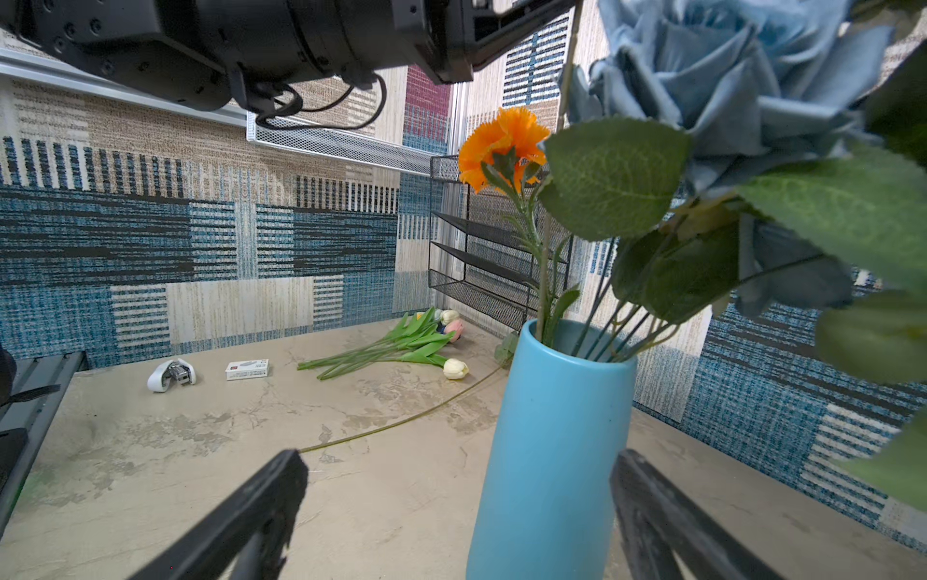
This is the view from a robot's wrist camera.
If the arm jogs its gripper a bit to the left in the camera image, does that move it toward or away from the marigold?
away from
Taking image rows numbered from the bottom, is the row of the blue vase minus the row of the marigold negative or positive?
negative
